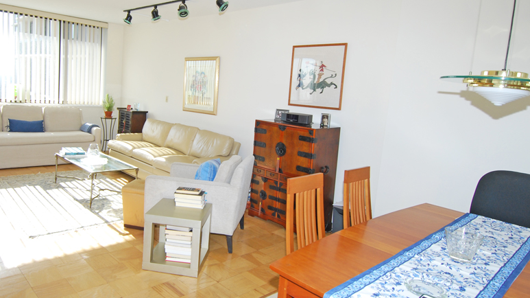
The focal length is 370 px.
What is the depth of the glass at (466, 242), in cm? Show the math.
Edge pixels: (445, 236), (483, 236)
Physical size: about 18.2 cm
Apparent size = 483 - 445 = 38 px
Depth = focal length * physical size / apparent size = 370 * 18.2 / 38 = 177.2 cm
